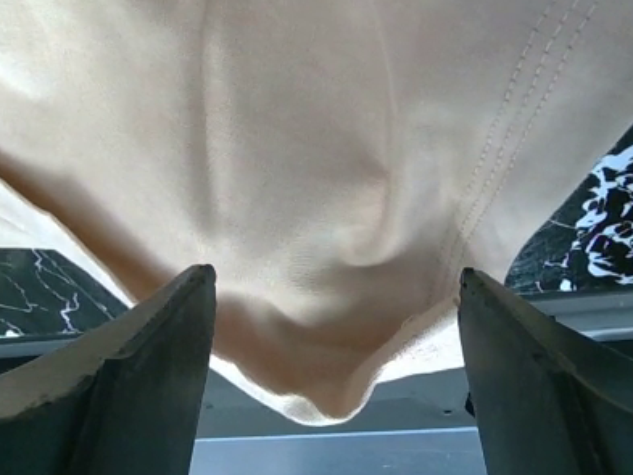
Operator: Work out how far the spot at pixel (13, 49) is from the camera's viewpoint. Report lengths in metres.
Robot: The spot at pixel (13, 49) sits about 0.165 metres away.
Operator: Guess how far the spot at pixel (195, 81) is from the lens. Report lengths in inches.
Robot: About 6.1 inches.
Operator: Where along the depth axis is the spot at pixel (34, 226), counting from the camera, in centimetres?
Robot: That's 23.1 centimetres.
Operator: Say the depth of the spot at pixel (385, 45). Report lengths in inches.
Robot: That's 5.5 inches.
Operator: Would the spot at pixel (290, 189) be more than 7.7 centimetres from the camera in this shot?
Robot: yes
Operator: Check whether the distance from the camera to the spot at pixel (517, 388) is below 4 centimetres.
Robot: no
